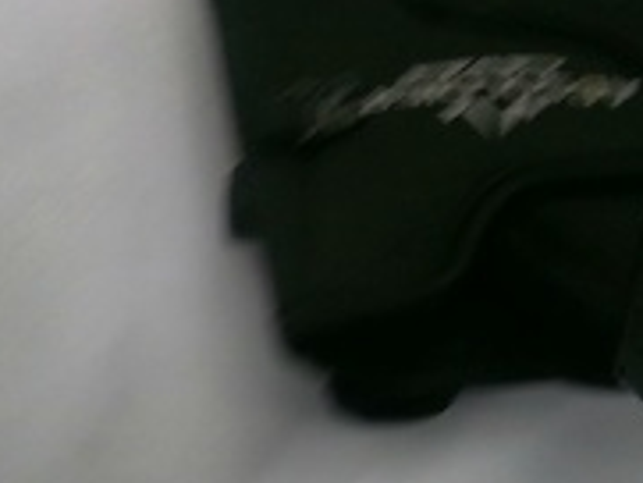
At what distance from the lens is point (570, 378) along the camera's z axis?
0.156 metres

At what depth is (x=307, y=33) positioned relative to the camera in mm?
144

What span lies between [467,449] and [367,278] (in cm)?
4.7

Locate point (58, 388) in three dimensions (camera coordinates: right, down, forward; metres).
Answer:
(-0.047, 0.026, 0.132)

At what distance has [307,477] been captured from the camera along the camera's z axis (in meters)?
0.136

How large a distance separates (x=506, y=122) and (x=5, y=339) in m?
0.095

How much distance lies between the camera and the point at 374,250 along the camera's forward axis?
0.397 feet

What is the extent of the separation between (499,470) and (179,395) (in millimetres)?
60

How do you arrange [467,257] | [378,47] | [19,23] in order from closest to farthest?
[467,257] < [378,47] < [19,23]

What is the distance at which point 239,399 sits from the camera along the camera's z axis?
13.9 cm

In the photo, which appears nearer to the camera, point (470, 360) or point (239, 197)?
point (470, 360)

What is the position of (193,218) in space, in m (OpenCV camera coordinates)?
(-0.026, -0.005, 0.155)

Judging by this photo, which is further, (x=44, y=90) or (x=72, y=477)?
(x=44, y=90)

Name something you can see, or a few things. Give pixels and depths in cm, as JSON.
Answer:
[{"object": "black glove", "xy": [456, 165], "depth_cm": 12.8}]

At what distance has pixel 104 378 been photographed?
135 mm

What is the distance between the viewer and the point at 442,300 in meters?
0.120

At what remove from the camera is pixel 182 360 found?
0.460ft

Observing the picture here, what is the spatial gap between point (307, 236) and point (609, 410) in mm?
75
